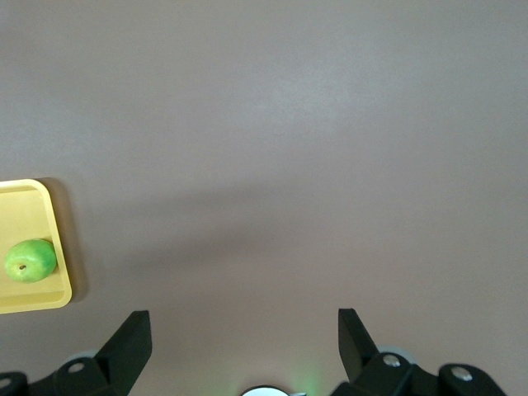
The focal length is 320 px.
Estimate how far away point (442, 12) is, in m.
0.558
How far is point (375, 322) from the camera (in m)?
0.677
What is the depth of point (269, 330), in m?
0.683
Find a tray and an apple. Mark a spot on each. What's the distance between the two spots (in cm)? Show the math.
Tray: at (33, 295), depth ~ 65.8 cm
Apple: at (30, 260), depth ~ 58.1 cm
Difference across the image ~ 10.3 cm
Depth difference = 65.8 - 58.1 = 7.7 cm
Straight-line distance = sqrt(difference across the image**2 + depth difference**2) = sqrt(10.3**2 + 7.7**2) = 12.9 cm
